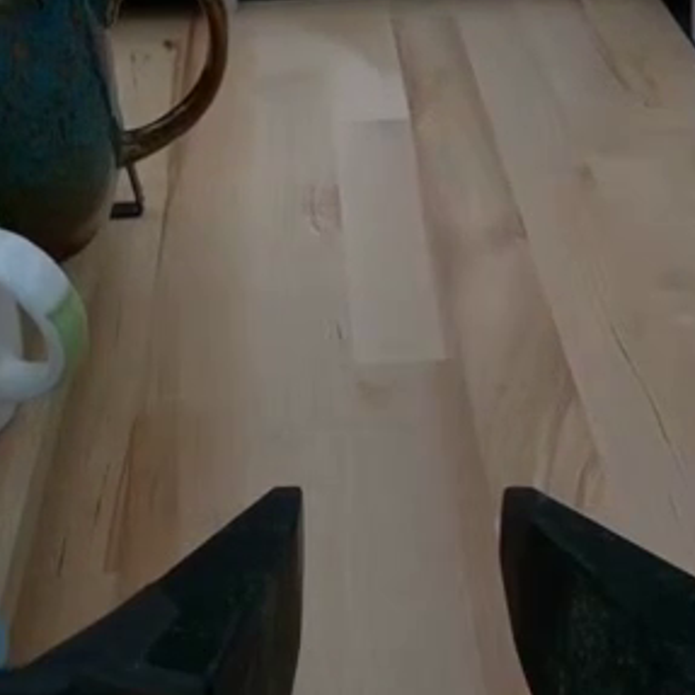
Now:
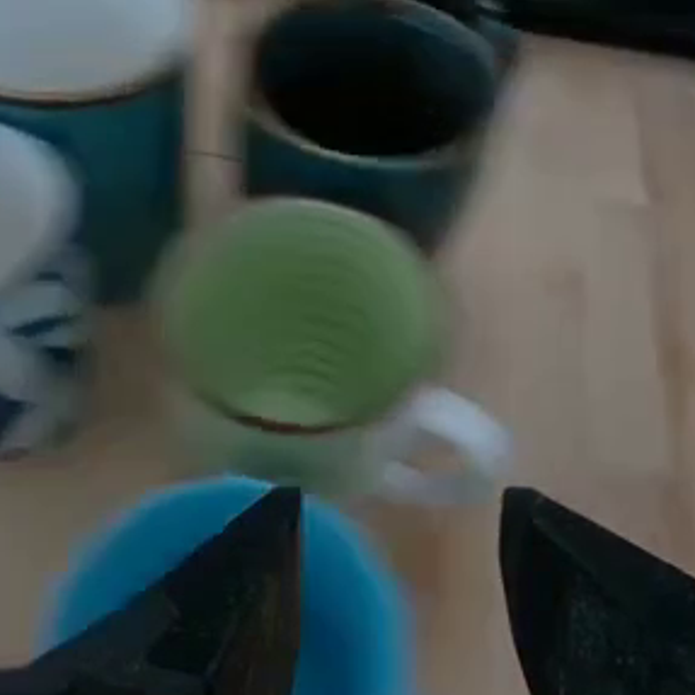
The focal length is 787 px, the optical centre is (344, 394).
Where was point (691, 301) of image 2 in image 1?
[462, 190]
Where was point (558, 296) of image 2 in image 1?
[312, 211]
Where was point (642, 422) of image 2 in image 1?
[410, 311]
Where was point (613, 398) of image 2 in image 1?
[376, 294]
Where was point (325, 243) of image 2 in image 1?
out of view
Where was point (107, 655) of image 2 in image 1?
on the gripper
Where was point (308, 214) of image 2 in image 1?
out of view
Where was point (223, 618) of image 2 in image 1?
on the gripper
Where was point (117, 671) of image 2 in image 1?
on the gripper
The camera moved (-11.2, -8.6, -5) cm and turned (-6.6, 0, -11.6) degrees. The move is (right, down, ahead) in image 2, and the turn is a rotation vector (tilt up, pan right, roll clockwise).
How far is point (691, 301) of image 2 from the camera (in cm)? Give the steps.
Same point in image 1: (462, 190)
Lens distortion: small
Without the rotation = (462, 190) rotated by (6.6, 0, 11.6) degrees = (516, 120)
Disparity in y = 120 - 301 = -181 px
Pixels from centre = 120 - 394 = -274 px
Depth = (focal length · move down - pixels from centre · move ahead) / disparity = (787 · (-8.6) - (-274) · (-5)) / (-181) = (-6768.2 - 1370) / (-181) = -8138.2 / (-181) = 45.0 cm
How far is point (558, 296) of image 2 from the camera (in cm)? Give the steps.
Same point in image 1: (312, 211)
Lens distortion: small
Without the rotation = (312, 211) rotated by (6.6, 0, 11.6) degrees = (359, 110)
Disparity in x = 359 - 558 = -199 px
Pixels from centre = 359 - 344 = 15 px
Depth = (focal length · move right - pixels from centre · move ahead) / disparity = (787 · (-11.2) - 15 · (-5)) / (-199) = (-8814.4 - (-75)) / (-199) = -8739.4 / (-199) = 43.9 cm
